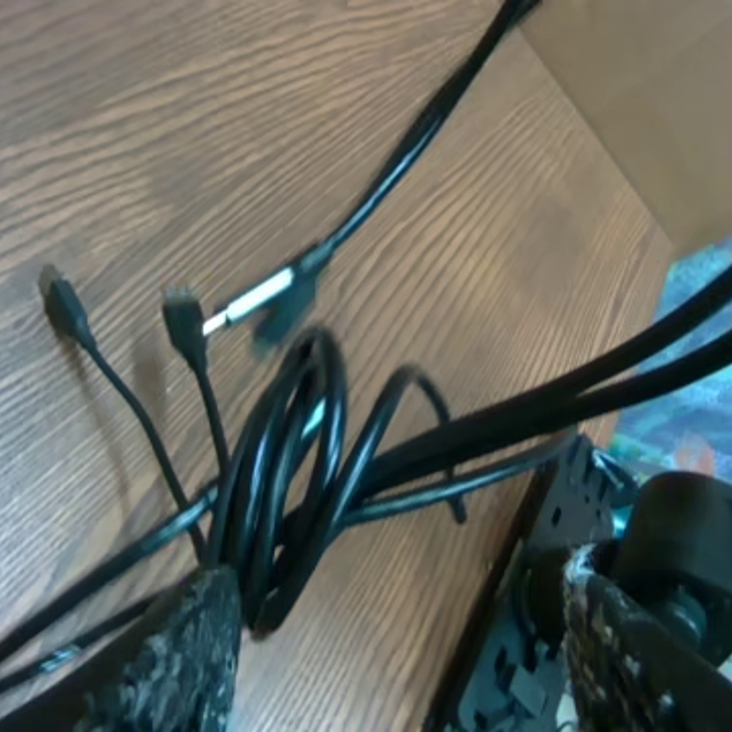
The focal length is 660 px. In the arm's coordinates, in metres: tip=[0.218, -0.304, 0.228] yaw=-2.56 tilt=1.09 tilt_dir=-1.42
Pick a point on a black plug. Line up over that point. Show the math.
Black plug: pixel (68, 314)
Where the gripper would land: (36, 663)
Gap right in the picture ≈ -0.025 m (as if seen from straight overhead; perspective puts the point's pixel right of the landing spot)
Gap up in the picture ≈ 0.150 m
Picture right, in the arm's axes = (cos(yaw), sin(yaw)) = (cos(-2.56), sin(-2.56)) = (-0.836, -0.549)
Picture up, in the arm's axes = (-sin(yaw), cos(yaw)) = (0.549, -0.836)
Move = gap right × picture right + gap up × picture up = -0.025 × (-0.836, -0.549) + 0.150 × (0.549, -0.836) = (0.103, -0.112) m
Goal = tip + move = (0.218, -0.304) + (0.103, -0.112) = (0.321, -0.416) m
Distance to move = √(0.103² + (-0.112)²) = 0.152 m
Already lined up (within 0.02 m)? 0.152 ≥ 0.02, so no
